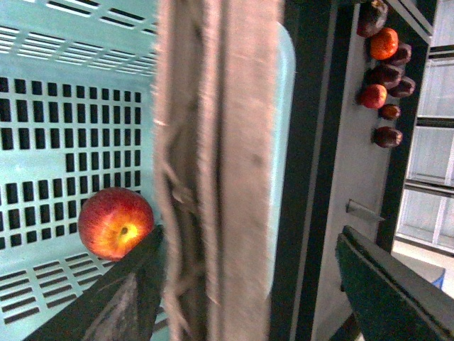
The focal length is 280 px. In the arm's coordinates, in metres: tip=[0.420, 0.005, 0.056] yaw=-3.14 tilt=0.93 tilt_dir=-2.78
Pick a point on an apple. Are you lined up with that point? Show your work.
Apple: at (115, 218)
Going straight down, the gripper lands at: (7, 147)
Offset right in the image ≈ 0.069 m
Offset up in the image ≈ -0.076 m
Image right, in the arm's axes = (cos(yaw), sin(yaw)) = (cos(-3.14), sin(-3.14)) = (-1.000, -0.002)
Image up, in the arm's axes = (-sin(yaw), cos(yaw)) = (0.002, -1.000)
Move = offset right · image right + offset up · image up = 0.069 · (-1.000, -0.002) + (-0.076) · (0.002, -1.000) = (-0.069, 0.076) m
New position = tip + move = (0.420, 0.005) + (-0.069, 0.076) = (0.351, 0.081) m
Length of the move = √((-0.069)² + 0.076²) = 0.103 m
Lined up (within 0.02 m)? 0.103 ≥ 0.02, so no
